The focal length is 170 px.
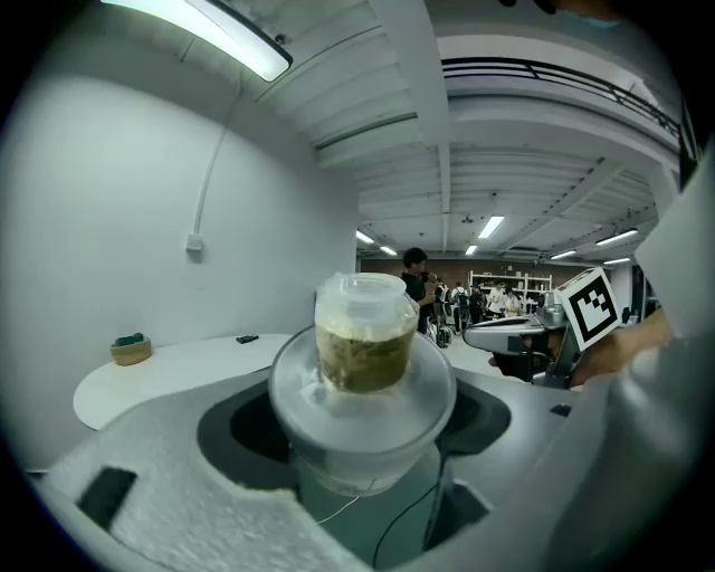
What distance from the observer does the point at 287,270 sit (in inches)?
56.11

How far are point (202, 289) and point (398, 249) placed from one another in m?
5.119

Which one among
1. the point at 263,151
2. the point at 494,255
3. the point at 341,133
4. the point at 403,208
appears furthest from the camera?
the point at 494,255

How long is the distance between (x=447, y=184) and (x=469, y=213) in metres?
1.238

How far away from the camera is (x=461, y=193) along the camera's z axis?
2235 mm

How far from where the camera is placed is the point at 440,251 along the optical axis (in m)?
5.298

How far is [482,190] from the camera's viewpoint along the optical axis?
2.010m

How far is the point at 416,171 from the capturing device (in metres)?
1.918

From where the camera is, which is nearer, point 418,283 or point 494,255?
point 418,283

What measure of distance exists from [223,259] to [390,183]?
2.361 m

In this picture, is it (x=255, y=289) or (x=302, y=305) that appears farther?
(x=302, y=305)

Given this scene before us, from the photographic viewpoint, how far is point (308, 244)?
1.642 metres

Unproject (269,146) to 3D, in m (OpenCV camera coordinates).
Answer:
(-0.744, -1.171, 1.094)

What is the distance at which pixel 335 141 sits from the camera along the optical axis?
1.491 meters

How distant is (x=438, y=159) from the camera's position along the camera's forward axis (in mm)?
1606

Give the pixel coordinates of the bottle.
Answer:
[363, 350]

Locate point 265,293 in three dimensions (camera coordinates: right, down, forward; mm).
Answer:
(-732, 65, 1238)

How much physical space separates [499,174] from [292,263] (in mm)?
2708
